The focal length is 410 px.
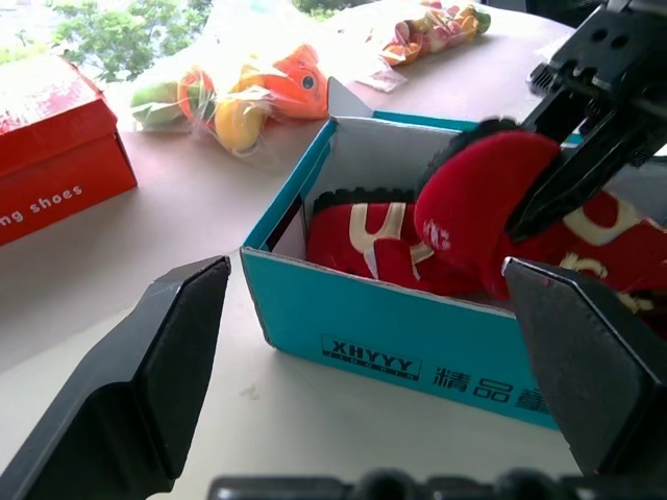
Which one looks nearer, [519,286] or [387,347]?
[519,286]

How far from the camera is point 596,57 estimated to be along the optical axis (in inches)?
6.37

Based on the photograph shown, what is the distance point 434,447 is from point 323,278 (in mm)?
107

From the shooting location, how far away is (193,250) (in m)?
0.318

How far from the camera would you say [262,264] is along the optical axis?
0.627ft

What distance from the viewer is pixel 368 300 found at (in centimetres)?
18.0

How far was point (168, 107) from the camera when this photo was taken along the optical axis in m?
0.410

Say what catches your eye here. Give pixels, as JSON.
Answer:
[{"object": "held shoe", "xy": [479, 203]}]

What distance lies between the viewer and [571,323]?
7.6cm

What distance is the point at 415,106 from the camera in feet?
1.455

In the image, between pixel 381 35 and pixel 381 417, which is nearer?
pixel 381 417

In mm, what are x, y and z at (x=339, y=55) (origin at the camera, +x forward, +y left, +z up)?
(453, -6, 222)

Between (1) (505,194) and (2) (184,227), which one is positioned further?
(2) (184,227)

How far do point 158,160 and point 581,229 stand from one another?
37.3cm

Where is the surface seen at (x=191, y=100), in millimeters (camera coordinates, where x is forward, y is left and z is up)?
(397, 140, 151)

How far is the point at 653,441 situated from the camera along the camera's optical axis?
0.061 meters

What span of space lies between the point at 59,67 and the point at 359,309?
38.4cm

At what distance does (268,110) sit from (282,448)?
0.287 metres
